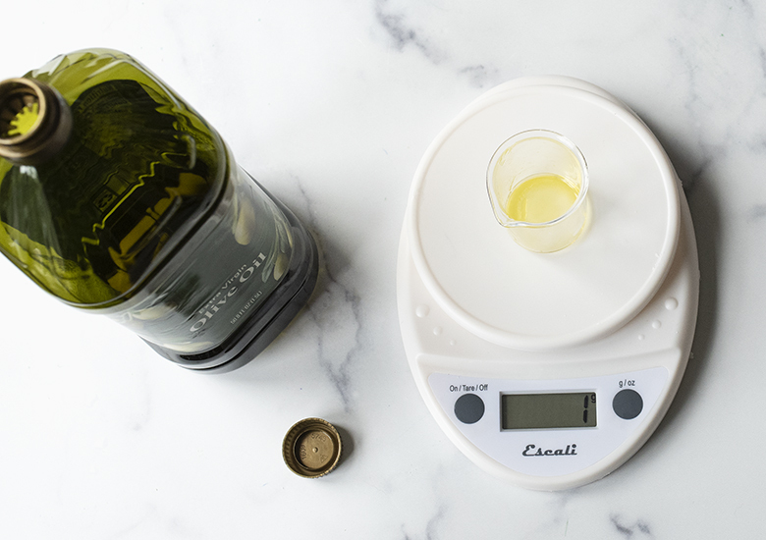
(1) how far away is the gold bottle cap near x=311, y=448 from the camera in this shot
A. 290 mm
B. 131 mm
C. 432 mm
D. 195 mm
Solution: C
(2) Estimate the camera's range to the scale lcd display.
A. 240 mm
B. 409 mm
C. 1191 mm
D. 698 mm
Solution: B
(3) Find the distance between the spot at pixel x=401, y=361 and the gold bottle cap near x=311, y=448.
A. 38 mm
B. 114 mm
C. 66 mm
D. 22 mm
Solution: C
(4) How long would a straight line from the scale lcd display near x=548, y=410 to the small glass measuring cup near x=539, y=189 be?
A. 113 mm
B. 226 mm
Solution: A
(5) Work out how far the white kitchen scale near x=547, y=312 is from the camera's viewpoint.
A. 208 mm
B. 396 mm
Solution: B
